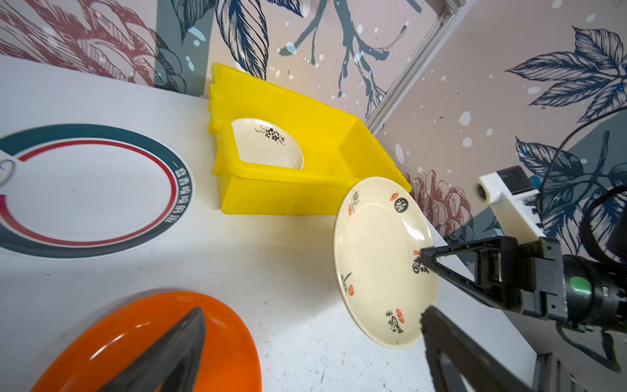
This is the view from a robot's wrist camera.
Lateral shift needed to align the end effector with the orange plate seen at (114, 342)?
15.5 cm left.
Along the tool's pointing axis, how far past the tip is the orange plate?
4.7 cm.
Should the gripper go up or down in the onboard camera view so it's aimed squarely at the orange plate?
Down.
